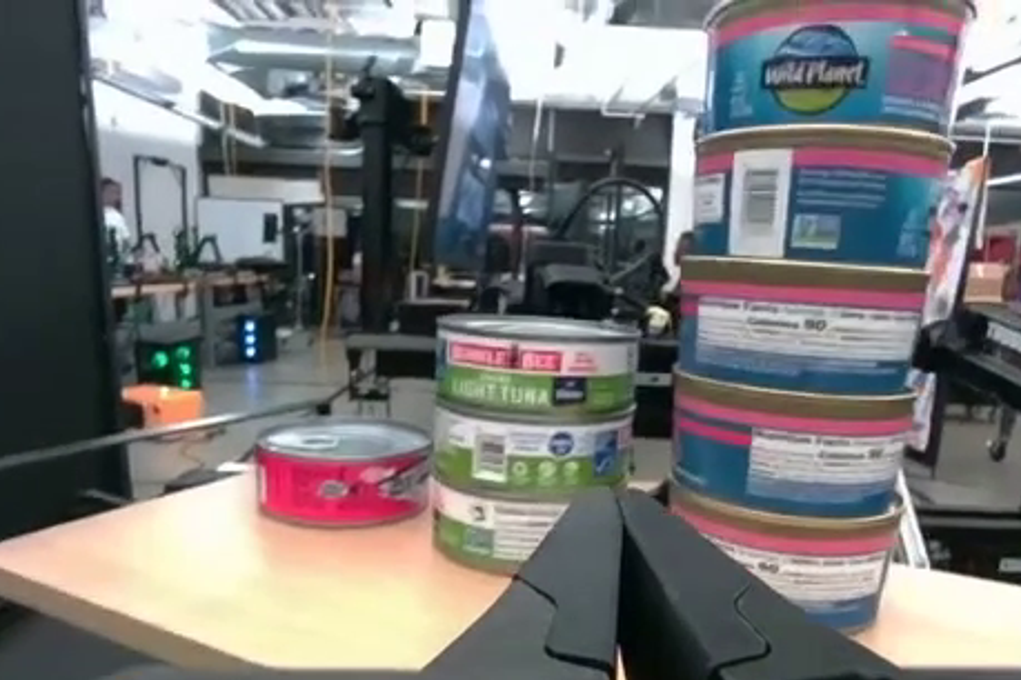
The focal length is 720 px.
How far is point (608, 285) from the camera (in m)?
0.59
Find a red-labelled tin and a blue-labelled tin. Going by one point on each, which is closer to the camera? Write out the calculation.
Red-labelled tin: pixel (343, 467), depth ≈ 32.1 cm
Blue-labelled tin: pixel (813, 192), depth ≈ 21.9 cm
Depths: 21.9 < 32.1
Closer to the camera: blue-labelled tin
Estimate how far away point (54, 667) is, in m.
0.45
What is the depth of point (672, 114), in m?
4.91
